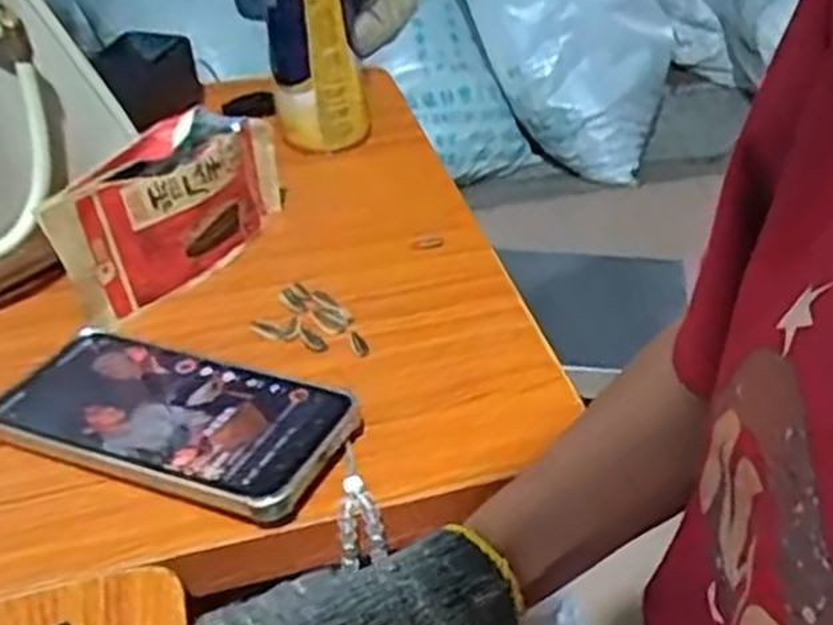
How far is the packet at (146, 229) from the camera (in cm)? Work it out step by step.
Edge pixels: (57, 258), (273, 134)
Real size: about 14.4 cm
Apparent size = sqrt((273 - 57)^2 + (258 - 134)^2) = 249 px
Focal length: about 920 px
Distance from the camera = focal length * real size / apparent size = 920 * 14.4 / 249 = 53.2 cm
